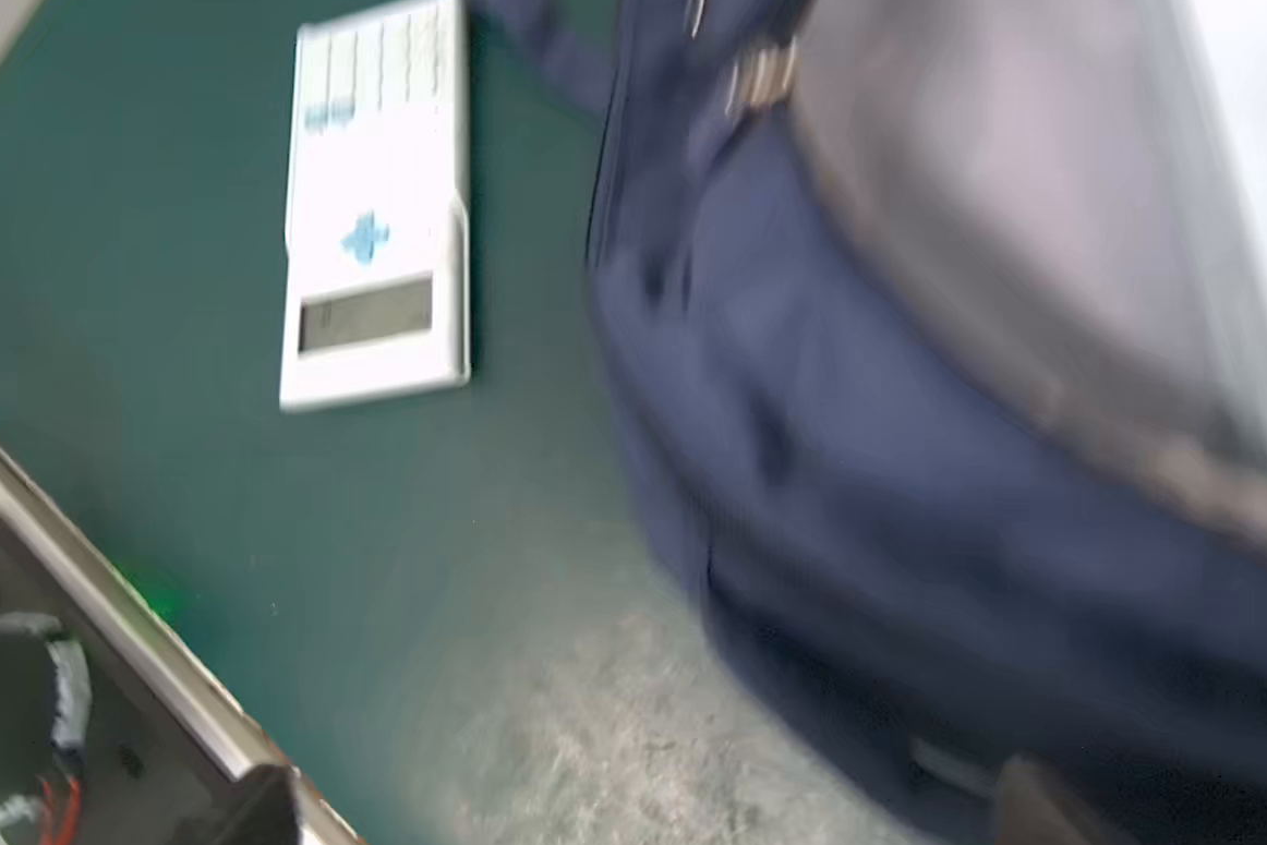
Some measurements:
Estimate the distance between the camera and the calculator at pixel 374,200. Round it.
It's about 31 cm away.
what length is the calculator at pixel 374,200
Round it.
Estimated 17 cm.
